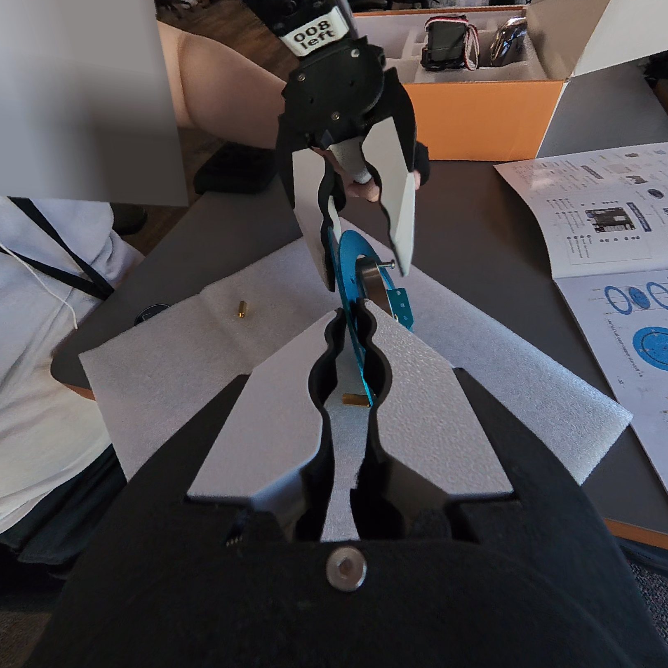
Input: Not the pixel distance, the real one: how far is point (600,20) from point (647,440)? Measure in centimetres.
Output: 37.8
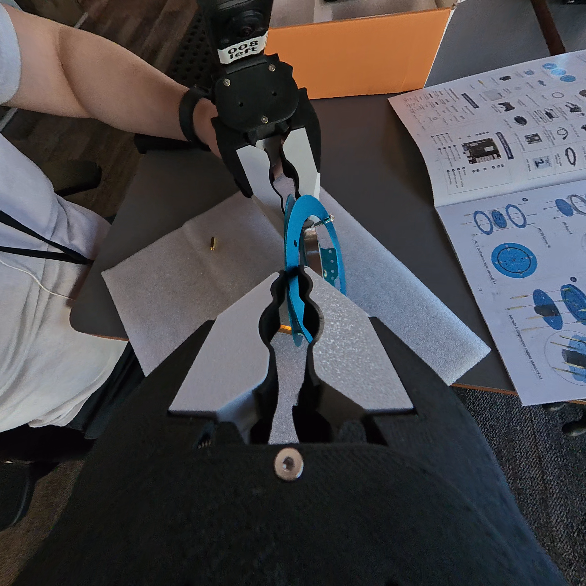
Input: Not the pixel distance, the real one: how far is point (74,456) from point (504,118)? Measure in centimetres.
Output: 84.7
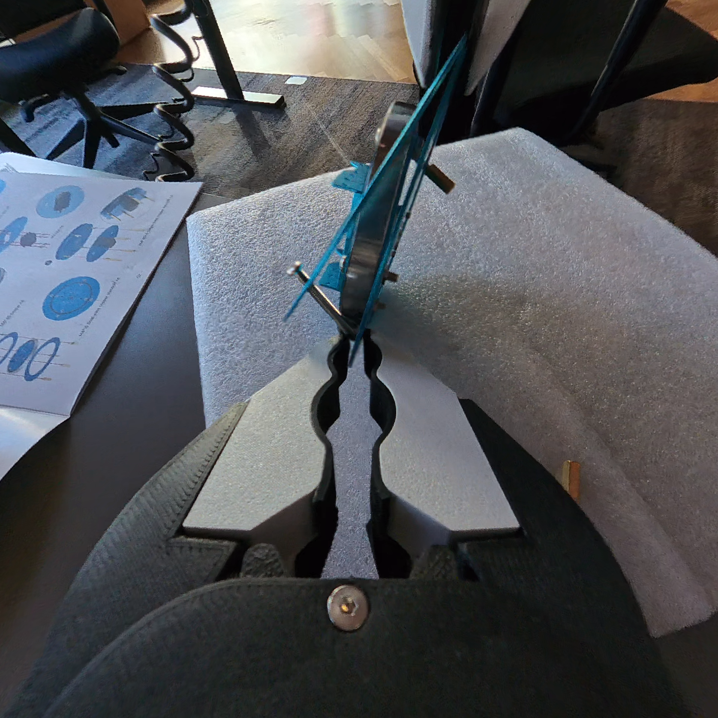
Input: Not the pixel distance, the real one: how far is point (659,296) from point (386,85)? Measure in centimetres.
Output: 202.5
